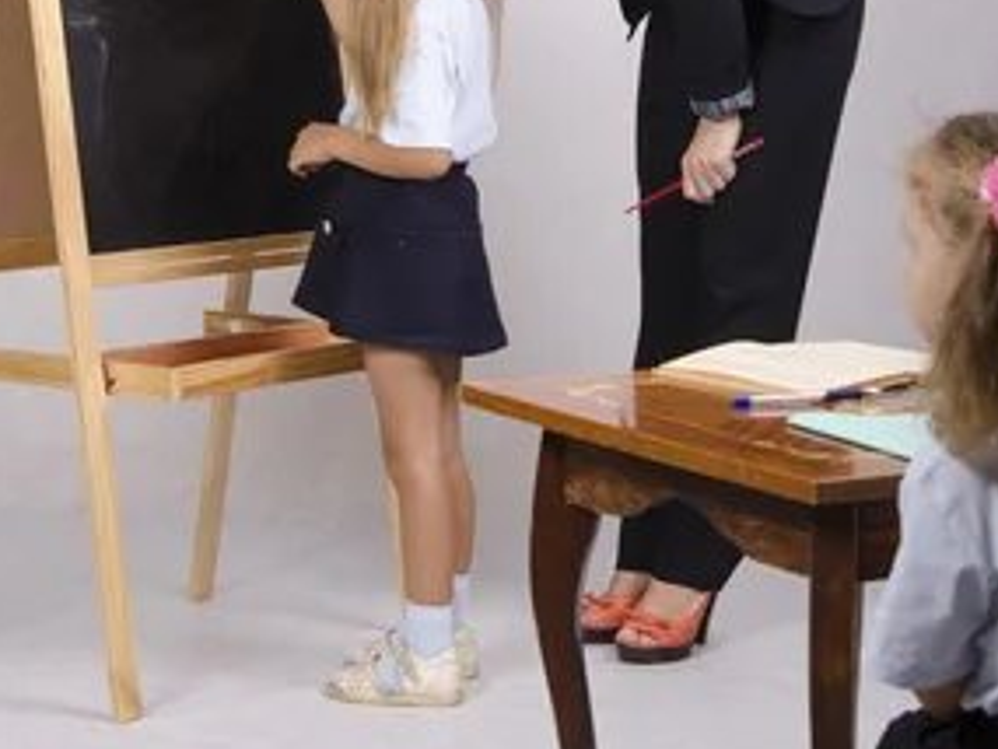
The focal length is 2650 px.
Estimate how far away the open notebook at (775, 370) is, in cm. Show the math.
Endpoints: (659, 368), (925, 366)
True span ≈ 25.5 cm
Span in the image = √((925 - 659)² + (368 - 366)²) = 266 px
Distance = focal length · true span / span in the image = 2650 · 25.5 / 266 = 254.0 cm
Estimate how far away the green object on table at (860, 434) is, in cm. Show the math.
Endpoints: (790, 427), (926, 432)
True span ≈ 11.5 cm
Span in the image = √((926 - 790)² + (432 - 427)²) = 136 px
Distance = focal length · true span / span in the image = 2650 · 11.5 / 136 = 224.1 cm
